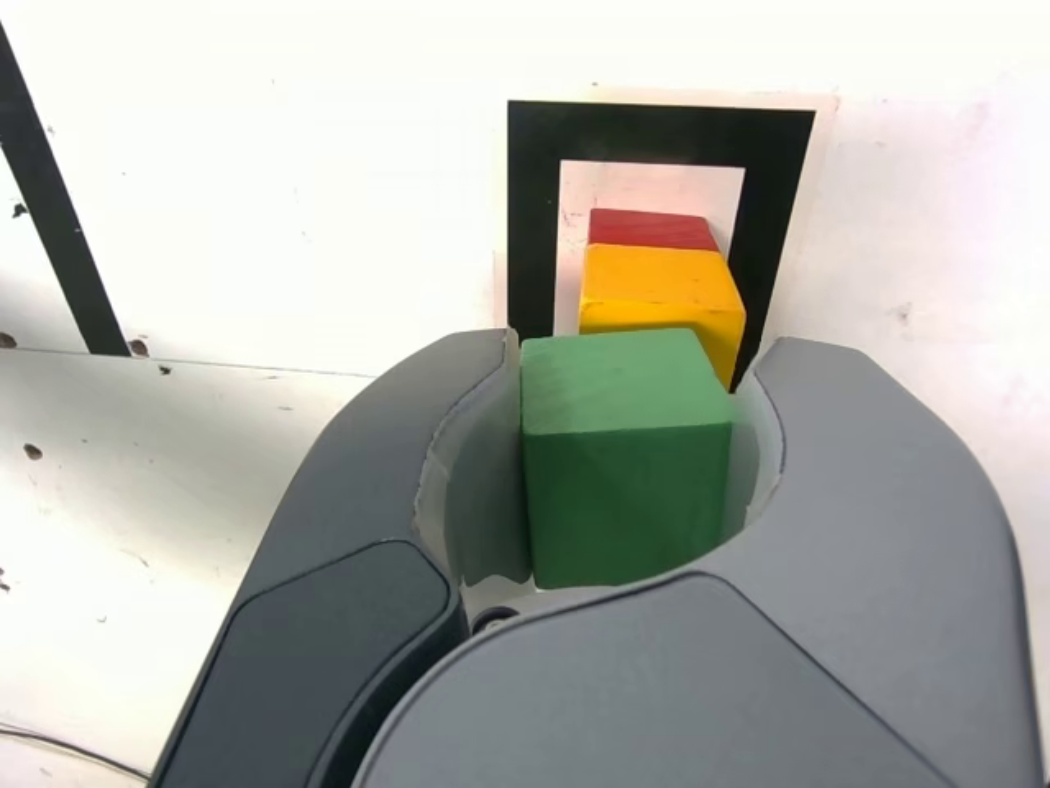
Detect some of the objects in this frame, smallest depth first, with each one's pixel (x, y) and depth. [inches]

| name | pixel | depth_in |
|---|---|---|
| yellow block | [624, 288] | 6.4 |
| red block | [607, 225] | 8.4 |

